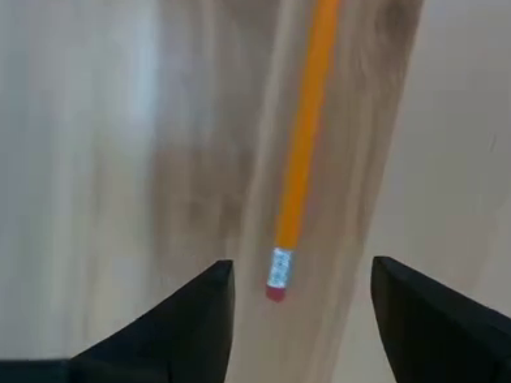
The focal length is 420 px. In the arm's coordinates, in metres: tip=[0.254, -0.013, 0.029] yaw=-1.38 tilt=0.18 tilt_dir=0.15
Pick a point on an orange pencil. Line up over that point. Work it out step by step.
Orange pencil: pixel (286, 249)
Spot straight below the gripper: (291, 240)
Gap right in the image ≈ -0.002 m
Gap up in the image ≈ -0.003 m
Image right, in the arm's axes = (cos(yaw), sin(yaw)) = (cos(-1.38), sin(-1.38)) = (0.190, -0.982)
Image up, in the arm's axes = (-sin(yaw), cos(yaw)) = (0.982, 0.190)
Move = gap right × image right + gap up × image up = -0.002 × (0.190, -0.982) + (-0.003) × (0.982, 0.190) = (-0.003, 0.001) m
Goal = tip + move = (0.254, -0.013) + (-0.003, 0.001) = (0.251, -0.012) m
Distance to move = √((-0.003)² + 0.001²) = 0.003 m
Lined up already (within 0.02 m)? 0.003 < 0.02, so yes
